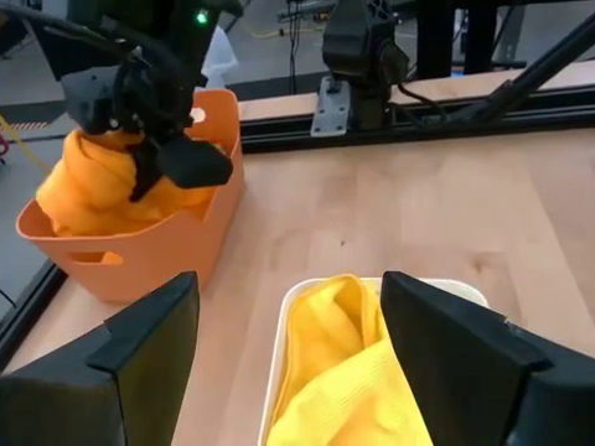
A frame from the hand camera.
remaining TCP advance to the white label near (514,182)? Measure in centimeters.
Not found.
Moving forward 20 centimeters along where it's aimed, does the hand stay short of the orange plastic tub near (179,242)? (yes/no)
Yes.
